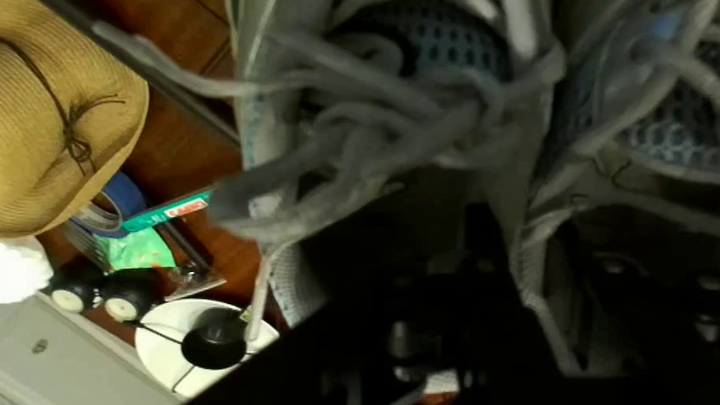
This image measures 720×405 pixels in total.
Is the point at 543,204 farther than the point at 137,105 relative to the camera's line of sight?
No

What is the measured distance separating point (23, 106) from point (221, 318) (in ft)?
1.128

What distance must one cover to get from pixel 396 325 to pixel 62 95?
53.8cm

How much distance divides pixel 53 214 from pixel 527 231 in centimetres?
57.7

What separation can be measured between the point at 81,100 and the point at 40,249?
9.50 inches

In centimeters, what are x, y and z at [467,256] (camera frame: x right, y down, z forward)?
(2.5, 1.3, 13.3)

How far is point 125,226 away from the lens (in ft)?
2.198

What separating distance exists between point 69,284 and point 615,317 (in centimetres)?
74.2

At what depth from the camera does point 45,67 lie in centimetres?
53.9

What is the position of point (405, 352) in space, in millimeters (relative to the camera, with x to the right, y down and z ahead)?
(10, 31, 121)

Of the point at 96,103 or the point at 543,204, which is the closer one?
the point at 543,204

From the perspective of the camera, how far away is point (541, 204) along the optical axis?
5.67 inches

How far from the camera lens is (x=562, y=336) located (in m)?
0.138

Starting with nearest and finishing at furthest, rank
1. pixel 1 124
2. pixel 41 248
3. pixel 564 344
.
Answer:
pixel 564 344 → pixel 1 124 → pixel 41 248

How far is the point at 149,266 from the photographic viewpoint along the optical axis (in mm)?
735

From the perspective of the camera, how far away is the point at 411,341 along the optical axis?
4.69 inches

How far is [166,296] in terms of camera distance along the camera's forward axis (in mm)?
762

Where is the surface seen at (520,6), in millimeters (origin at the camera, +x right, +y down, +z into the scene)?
(36, -43, 124)

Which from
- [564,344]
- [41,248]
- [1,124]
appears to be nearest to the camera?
[564,344]

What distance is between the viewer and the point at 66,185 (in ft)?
1.960

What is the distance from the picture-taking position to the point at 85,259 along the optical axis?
751 mm

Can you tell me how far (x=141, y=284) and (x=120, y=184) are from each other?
0.154 m
